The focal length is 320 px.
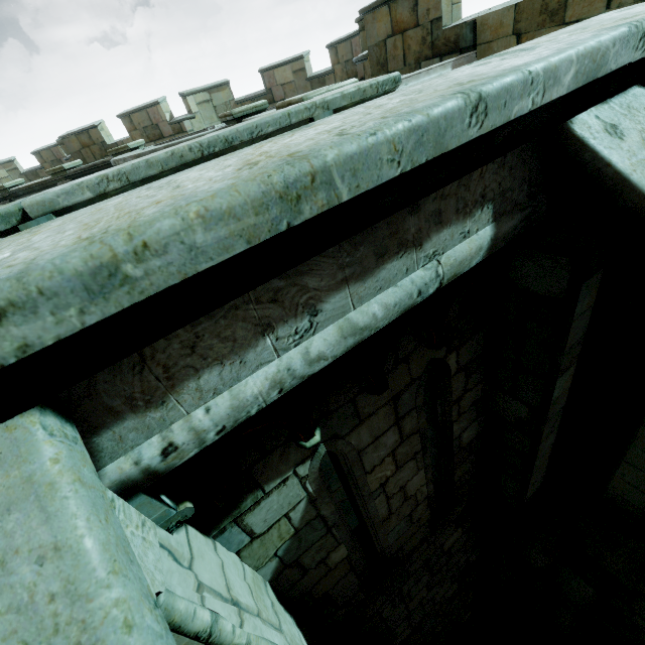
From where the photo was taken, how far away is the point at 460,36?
20.3ft

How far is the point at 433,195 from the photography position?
1.41 m

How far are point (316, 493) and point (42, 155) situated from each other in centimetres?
2663

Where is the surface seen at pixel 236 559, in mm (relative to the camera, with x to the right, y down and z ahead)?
(-531, 1462, 1986)

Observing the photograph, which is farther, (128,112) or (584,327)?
(128,112)

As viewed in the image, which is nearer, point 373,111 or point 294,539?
point 373,111

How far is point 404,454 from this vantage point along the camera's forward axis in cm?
271

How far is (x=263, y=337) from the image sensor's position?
122 centimetres

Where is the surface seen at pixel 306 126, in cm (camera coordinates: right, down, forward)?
(-7, -94, 155)

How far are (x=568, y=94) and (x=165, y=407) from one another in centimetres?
215

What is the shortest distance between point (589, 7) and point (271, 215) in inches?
276

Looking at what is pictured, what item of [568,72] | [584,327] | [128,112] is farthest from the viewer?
[128,112]

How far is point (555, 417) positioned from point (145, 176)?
4779 mm

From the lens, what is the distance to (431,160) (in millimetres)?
1168

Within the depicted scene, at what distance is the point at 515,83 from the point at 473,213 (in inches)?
21.0

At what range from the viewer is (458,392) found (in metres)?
2.80

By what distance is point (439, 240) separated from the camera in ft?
5.09

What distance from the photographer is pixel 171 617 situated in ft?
3.76

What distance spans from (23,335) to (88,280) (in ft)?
0.57

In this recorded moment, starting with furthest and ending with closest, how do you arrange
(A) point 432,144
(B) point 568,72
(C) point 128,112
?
1. (C) point 128,112
2. (B) point 568,72
3. (A) point 432,144

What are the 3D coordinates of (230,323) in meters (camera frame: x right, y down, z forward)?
(-0.32, 0.00, 1.13)

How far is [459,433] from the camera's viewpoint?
316 centimetres

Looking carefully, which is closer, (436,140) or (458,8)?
(436,140)
